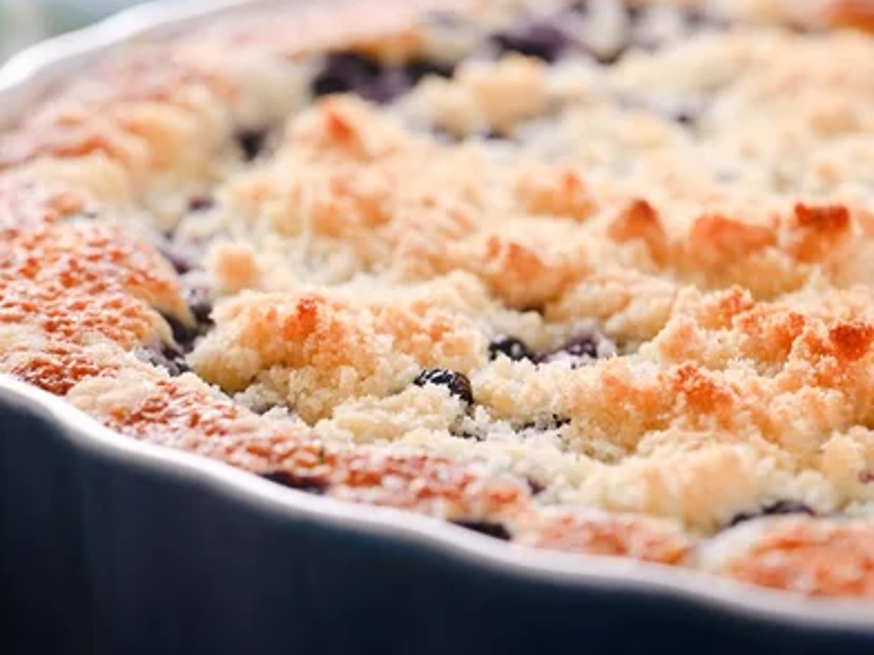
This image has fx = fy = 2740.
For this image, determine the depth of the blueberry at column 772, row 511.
0.389m.
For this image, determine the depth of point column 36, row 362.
0.423m.
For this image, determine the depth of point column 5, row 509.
0.413m.
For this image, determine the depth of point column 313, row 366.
0.429m.
